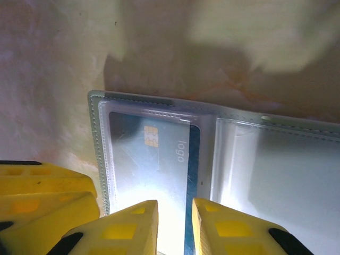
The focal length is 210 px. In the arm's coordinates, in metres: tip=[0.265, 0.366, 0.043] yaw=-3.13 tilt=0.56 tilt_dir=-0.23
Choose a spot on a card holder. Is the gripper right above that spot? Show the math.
Card holder: pixel (94, 133)
Where the gripper would land: (191, 190)
Offset right in the picture ≈ -0.078 m
Offset up in the picture ≈ 0.017 m
Picture right, in the arm's axes = (cos(yaw), sin(yaw)) = (cos(-3.13), sin(-3.13)) = (-1.000, -0.012)
Picture up, in the arm's axes = (-sin(yaw), cos(yaw)) = (0.012, -1.000)
Move = offset right · picture right + offset up · picture up = -0.078 · (-1.000, -0.012) + 0.017 · (0.012, -1.000) = (0.078, -0.016) m
Goal = tip + move = (0.265, 0.366) + (0.078, -0.016) = (0.343, 0.350) m
Length of the move = √(0.078² + (-0.016)²) = 0.080 m
Lined up (within 0.02 m)? 0.080 ≥ 0.02, so no
